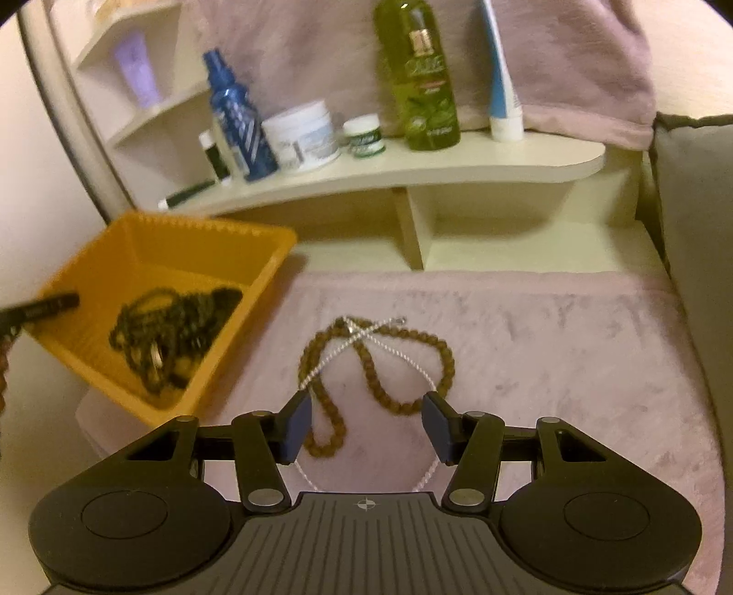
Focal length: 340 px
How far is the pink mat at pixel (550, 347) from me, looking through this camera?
21.0 centimetres.
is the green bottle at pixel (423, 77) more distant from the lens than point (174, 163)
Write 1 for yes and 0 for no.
0
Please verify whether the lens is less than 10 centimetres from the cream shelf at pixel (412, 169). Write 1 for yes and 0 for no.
0
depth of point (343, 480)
18.8 centimetres.
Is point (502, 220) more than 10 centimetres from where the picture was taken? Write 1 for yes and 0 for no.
1
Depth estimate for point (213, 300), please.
29.3 centimetres.
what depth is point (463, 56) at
21.6 centimetres.
